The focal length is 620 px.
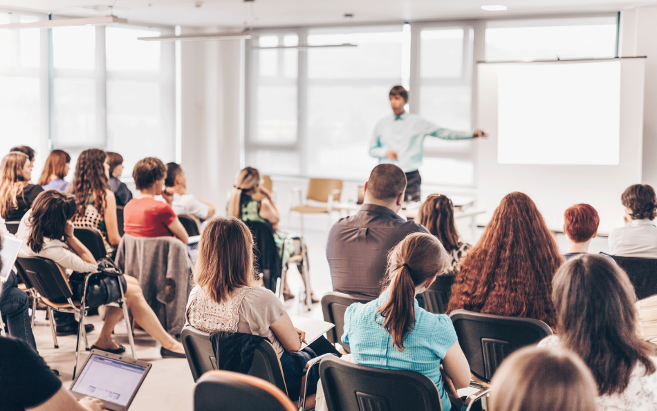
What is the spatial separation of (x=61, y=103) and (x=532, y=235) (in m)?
6.83

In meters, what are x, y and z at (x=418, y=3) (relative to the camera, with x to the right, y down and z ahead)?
(0.94, -2.13, 6.50)

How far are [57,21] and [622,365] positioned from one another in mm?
5394

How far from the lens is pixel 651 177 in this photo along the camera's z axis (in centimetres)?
655

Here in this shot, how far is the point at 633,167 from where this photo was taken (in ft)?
20.7

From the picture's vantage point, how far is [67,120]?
308 inches

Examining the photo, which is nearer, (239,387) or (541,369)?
(541,369)

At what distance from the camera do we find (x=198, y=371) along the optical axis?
229cm

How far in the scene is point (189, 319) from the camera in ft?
7.64

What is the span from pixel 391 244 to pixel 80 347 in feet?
7.79

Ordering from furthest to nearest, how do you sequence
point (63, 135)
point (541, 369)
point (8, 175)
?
1. point (63, 135)
2. point (8, 175)
3. point (541, 369)

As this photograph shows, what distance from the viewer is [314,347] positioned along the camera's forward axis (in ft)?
8.54

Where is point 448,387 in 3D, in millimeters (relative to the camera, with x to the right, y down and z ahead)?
(403, 611, 2074)

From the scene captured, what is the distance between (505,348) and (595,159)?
4.71 meters

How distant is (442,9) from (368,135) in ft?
6.76

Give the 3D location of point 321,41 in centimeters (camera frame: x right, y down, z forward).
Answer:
(-10, -229, 862)

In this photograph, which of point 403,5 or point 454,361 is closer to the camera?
point 454,361

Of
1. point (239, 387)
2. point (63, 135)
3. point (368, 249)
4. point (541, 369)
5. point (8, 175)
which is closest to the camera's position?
point (541, 369)

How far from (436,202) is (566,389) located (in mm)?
2214

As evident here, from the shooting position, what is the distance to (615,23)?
686 centimetres

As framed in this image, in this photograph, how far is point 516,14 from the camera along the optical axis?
717 cm

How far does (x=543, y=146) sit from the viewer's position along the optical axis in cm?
667

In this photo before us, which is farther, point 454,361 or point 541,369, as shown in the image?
point 454,361
